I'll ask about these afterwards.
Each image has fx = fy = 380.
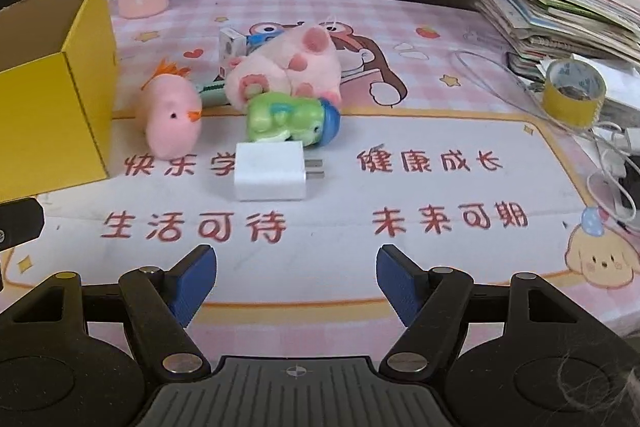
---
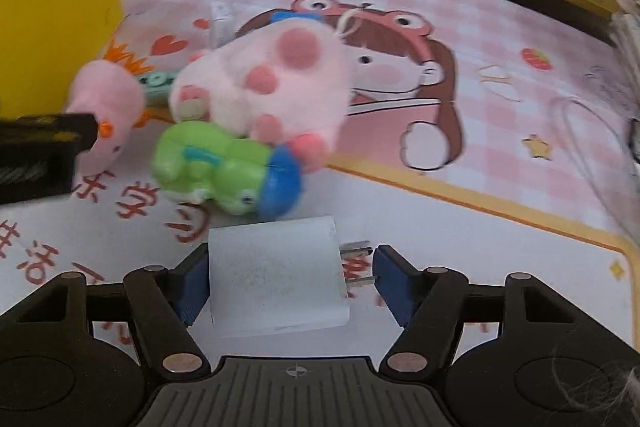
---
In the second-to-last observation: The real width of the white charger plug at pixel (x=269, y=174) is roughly 4.4 centimetres.
